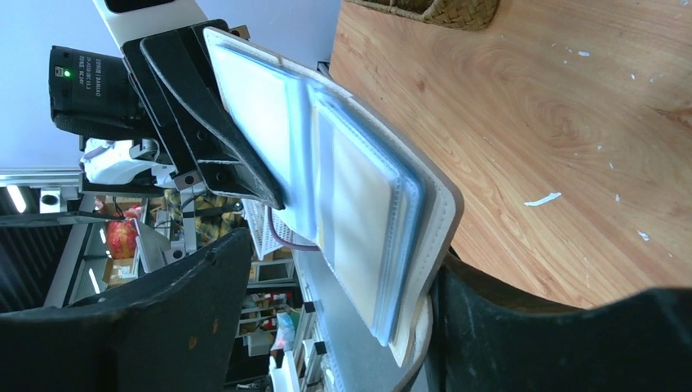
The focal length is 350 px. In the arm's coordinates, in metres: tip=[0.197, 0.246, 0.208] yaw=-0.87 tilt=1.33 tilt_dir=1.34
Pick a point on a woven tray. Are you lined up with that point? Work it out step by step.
Woven tray: at (454, 18)
Going straight down, the gripper lands at: (616, 222)
Error right in the picture ≈ -0.098 m
Error up in the picture ≈ 0.172 m
Picture right, in the arm's axes = (cos(yaw), sin(yaw)) = (cos(-0.87), sin(-0.87)) = (0.645, -0.764)
Picture up, in the arm's axes = (-sin(yaw), cos(yaw)) = (0.764, 0.645)
Move = error right × picture right + error up × picture up = -0.098 × (0.645, -0.764) + 0.172 × (0.764, 0.645) = (0.068, 0.186) m
Target = tip + move = (0.197, 0.246) + (0.068, 0.186) = (0.265, 0.432) m
Distance to move = √(0.068² + 0.186²) = 0.198 m
Lined up (within 0.02 m)? 0.198 ≥ 0.02, so no
